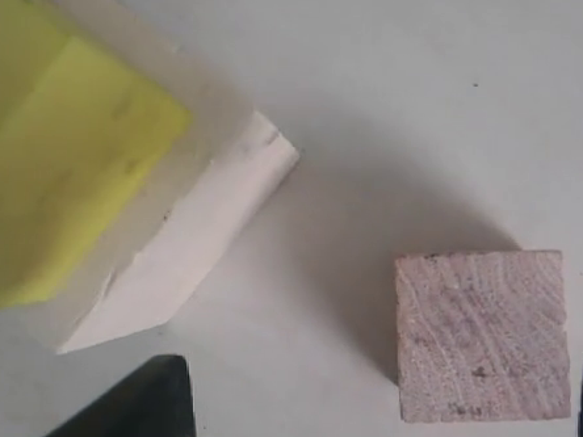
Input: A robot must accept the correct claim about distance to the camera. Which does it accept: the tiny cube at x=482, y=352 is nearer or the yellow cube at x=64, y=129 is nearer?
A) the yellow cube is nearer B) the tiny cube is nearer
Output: A)
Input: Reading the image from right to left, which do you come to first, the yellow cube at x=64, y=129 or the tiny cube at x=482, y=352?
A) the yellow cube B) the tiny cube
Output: B)
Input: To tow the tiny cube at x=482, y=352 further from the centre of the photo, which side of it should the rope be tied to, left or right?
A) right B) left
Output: A)
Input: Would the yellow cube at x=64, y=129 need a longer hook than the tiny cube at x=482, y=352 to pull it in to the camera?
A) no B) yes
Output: A)
